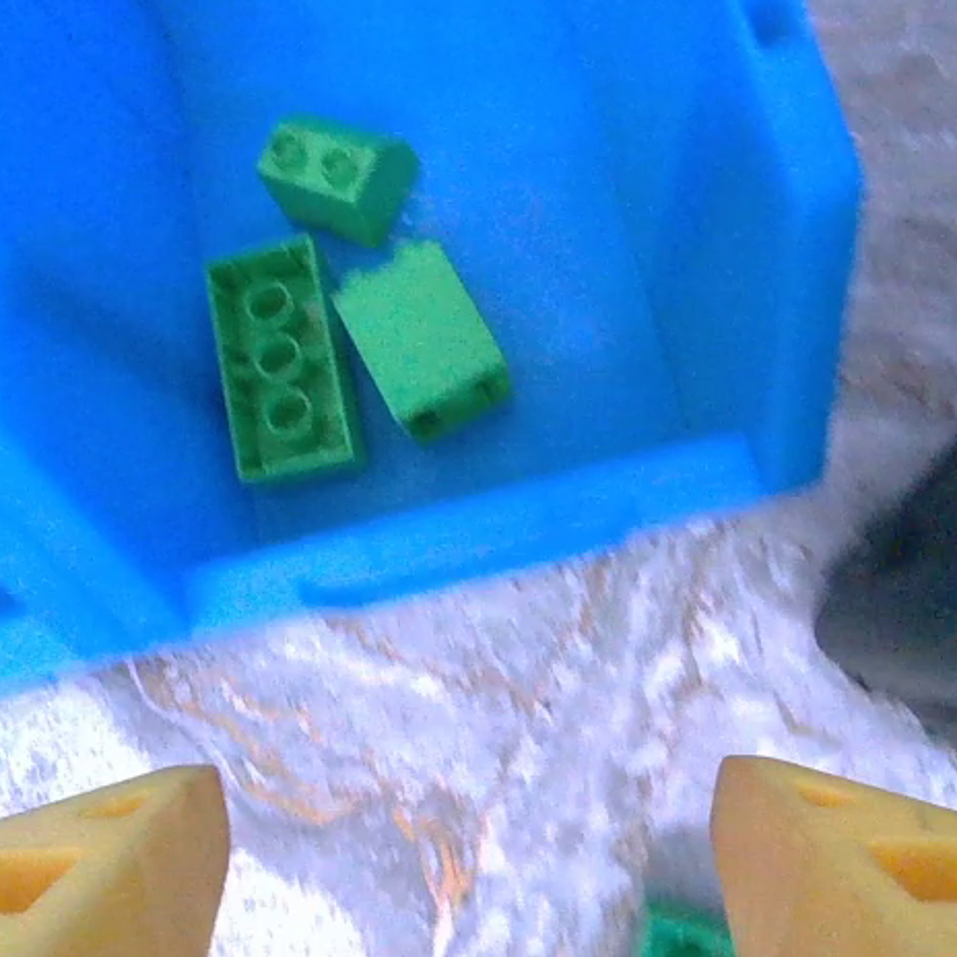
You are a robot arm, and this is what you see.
Input: If this photo were mirrored left to right, would the part of the bright blue plastic tray located at (27, 170) end up on the right half?
Options: no | yes
Output: yes
Input: Is the bright blue plastic tray located at (27, 170) closer to the image's left edge than to its right edge?
Options: yes | no
Output: yes
